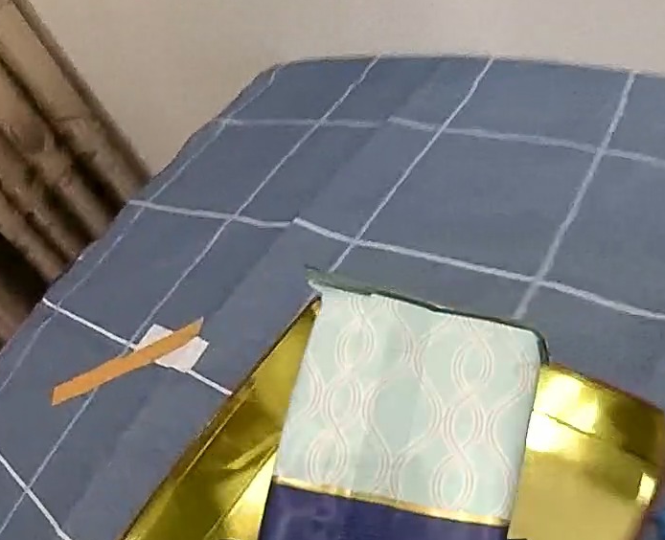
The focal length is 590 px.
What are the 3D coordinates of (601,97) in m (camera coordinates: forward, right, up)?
(0.398, 0.195, 0.138)

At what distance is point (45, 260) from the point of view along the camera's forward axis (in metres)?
0.982

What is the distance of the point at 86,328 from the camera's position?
0.437 m

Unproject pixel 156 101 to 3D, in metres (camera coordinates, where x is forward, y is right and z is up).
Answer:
(0.891, -0.278, 0.277)

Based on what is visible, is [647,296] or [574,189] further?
[574,189]

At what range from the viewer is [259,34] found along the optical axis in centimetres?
64.5

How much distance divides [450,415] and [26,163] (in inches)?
40.26

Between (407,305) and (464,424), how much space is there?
3.1 cm

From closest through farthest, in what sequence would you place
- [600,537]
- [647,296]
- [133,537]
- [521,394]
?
[521,394] → [600,537] → [133,537] → [647,296]

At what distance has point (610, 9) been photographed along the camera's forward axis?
1.262 ft

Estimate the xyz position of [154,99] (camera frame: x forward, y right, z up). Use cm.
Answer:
(88.9, -28.1, 28.2)

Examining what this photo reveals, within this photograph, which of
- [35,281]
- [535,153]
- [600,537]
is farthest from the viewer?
[35,281]

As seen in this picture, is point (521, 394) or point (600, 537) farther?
point (600, 537)

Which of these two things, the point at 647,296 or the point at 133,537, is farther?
the point at 647,296

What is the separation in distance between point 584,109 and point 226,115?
0.360 m

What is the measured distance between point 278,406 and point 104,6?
73.6 centimetres

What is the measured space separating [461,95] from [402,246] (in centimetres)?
17.5

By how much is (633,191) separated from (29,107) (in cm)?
96.1

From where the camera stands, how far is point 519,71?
0.458m

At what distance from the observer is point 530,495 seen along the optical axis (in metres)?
0.221

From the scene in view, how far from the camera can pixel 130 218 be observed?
1.737 ft

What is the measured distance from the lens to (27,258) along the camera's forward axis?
0.956m

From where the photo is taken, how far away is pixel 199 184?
20.44 inches
